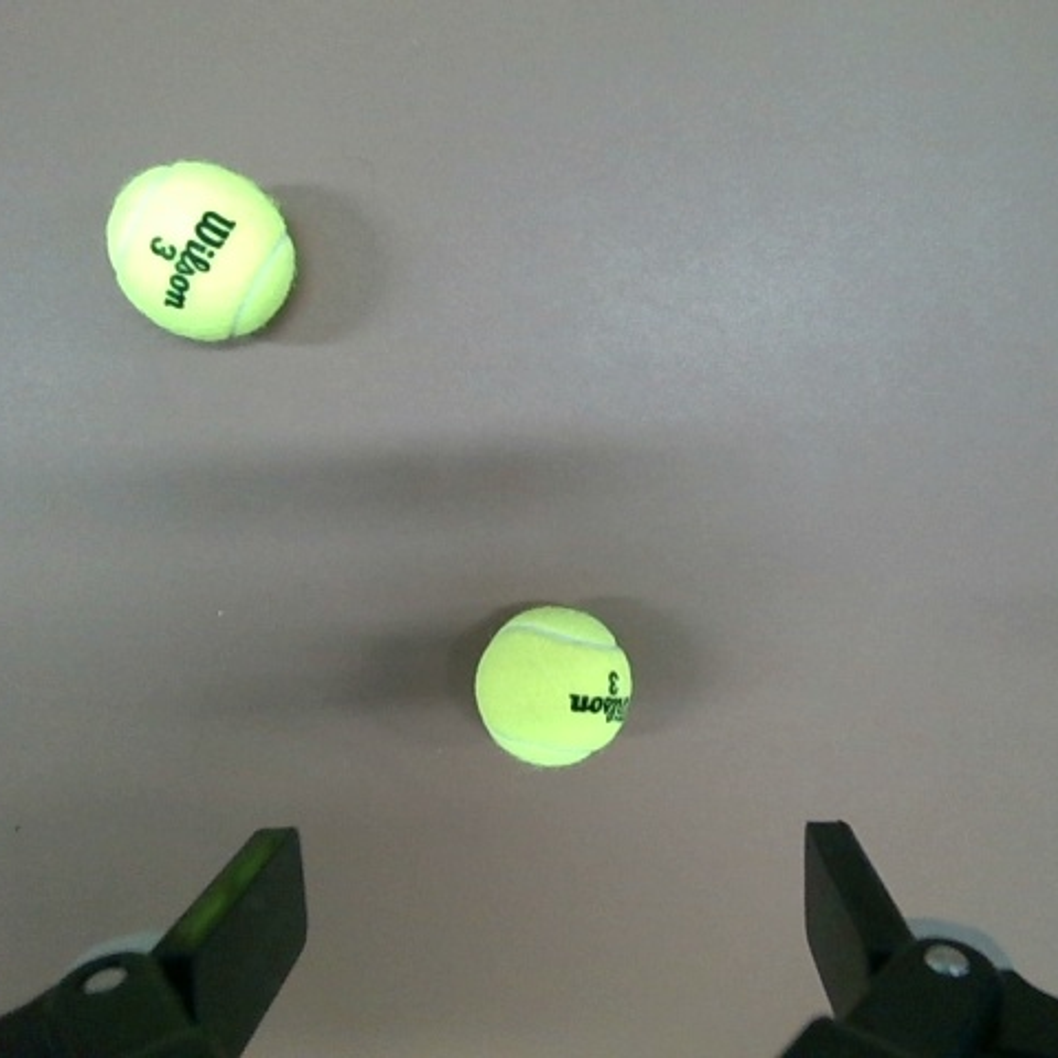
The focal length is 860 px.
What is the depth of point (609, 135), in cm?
36.6
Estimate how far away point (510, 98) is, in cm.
36.2
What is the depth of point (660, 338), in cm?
38.2
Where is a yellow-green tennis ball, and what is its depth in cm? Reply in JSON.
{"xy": [201, 254], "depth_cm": 31.6}
